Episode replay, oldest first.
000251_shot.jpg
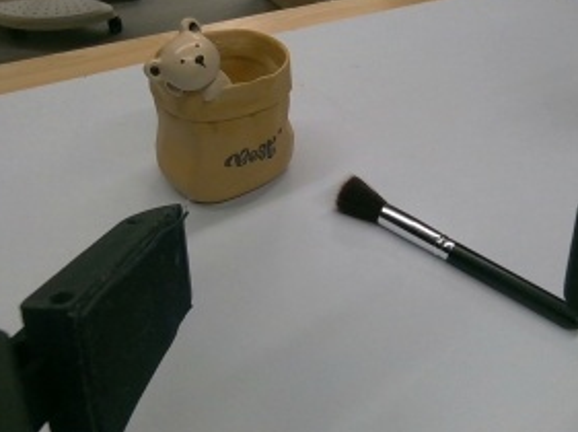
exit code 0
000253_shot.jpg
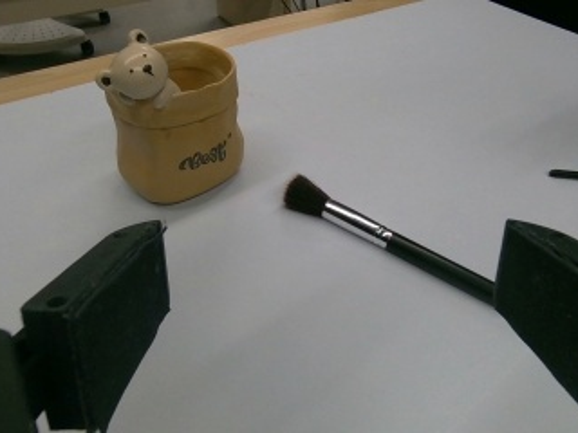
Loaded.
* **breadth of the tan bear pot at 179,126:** 0.073 m
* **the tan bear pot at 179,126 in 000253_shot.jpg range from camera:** 0.221 m
